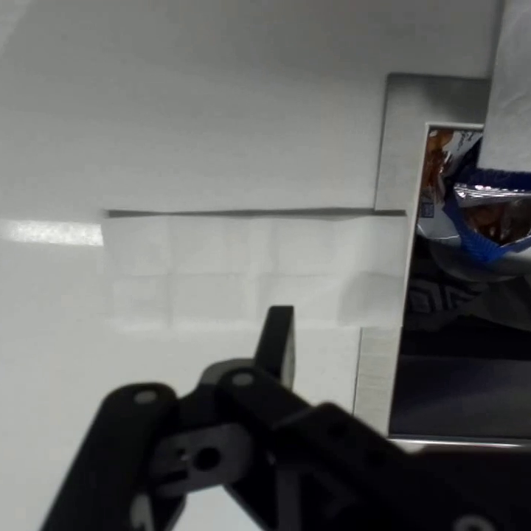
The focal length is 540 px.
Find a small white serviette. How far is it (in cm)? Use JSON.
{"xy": [206, 268], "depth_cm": 23.4}
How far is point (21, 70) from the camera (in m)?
0.201
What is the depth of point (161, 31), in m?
0.196
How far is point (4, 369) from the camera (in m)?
0.253
